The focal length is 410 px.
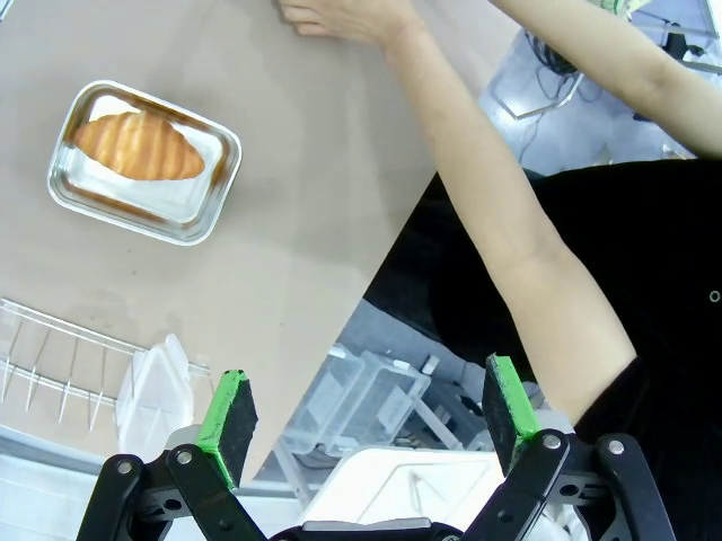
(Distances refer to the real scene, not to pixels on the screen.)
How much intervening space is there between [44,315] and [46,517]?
1388 mm

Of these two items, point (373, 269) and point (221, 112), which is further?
point (373, 269)

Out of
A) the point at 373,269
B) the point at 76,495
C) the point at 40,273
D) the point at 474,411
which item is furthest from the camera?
the point at 474,411

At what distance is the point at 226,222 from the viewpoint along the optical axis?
462mm

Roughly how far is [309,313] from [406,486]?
0.561 m

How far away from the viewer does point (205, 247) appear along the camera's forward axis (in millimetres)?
461

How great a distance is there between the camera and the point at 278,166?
1.528 feet

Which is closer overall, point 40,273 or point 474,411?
point 40,273

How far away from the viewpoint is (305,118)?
458 millimetres

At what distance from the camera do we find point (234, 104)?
413mm

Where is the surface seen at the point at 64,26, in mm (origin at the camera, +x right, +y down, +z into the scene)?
(-305, -262, 283)

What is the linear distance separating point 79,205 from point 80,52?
16.6cm

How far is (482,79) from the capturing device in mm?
551

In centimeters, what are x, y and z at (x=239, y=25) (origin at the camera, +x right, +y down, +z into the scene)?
(-13.3, -27.9, 37.7)

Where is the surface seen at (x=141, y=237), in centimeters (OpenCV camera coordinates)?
(-24.8, -4.8, 41.8)

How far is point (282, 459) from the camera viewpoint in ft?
3.499

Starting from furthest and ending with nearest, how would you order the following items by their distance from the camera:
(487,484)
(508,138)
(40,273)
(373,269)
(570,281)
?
(508,138), (487,484), (373,269), (40,273), (570,281)

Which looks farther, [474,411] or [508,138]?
[474,411]

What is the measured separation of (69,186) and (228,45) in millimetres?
230

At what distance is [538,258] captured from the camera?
34.3cm

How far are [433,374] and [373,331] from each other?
509 millimetres

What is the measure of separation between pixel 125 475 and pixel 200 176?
40.2 centimetres

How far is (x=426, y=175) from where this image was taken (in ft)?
1.872
